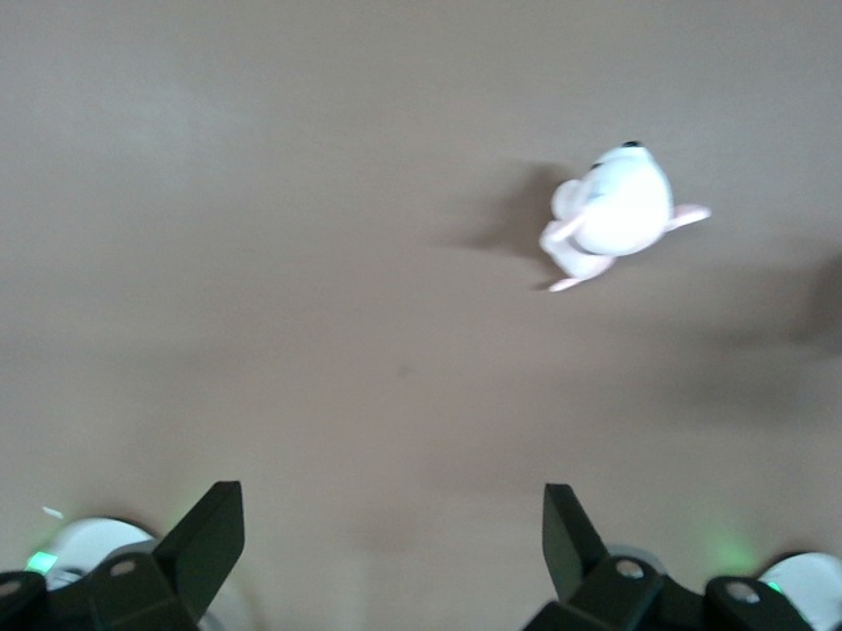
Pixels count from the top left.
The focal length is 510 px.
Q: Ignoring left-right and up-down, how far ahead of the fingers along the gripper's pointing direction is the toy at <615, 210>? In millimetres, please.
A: 344
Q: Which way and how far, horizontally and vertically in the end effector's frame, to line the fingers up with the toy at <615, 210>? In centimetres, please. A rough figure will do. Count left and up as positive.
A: -19, 14
